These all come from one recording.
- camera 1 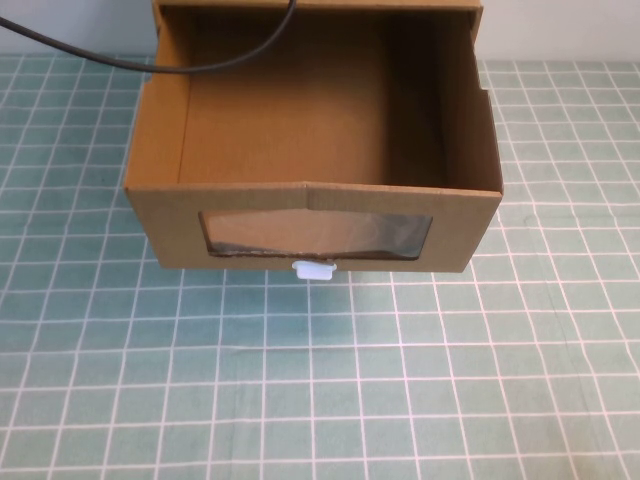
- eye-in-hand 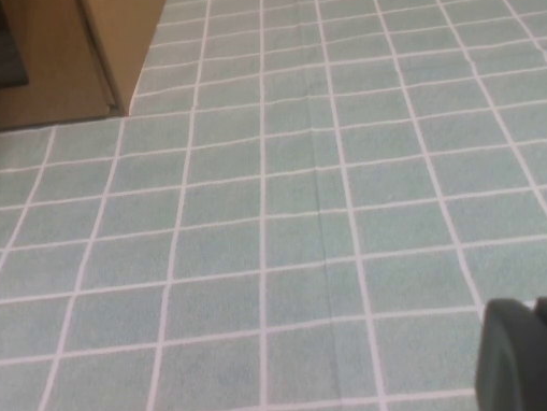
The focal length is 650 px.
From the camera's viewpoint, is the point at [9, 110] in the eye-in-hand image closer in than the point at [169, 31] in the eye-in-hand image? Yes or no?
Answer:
Yes
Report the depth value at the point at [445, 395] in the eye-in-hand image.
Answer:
Roughly 23.1 cm
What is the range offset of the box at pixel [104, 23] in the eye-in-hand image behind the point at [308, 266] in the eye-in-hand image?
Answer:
Roughly 9.7 cm
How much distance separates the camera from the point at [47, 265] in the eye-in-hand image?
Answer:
Roughly 30.9 cm
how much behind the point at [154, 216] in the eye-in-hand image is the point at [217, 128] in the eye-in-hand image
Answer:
Roughly 5.7 cm
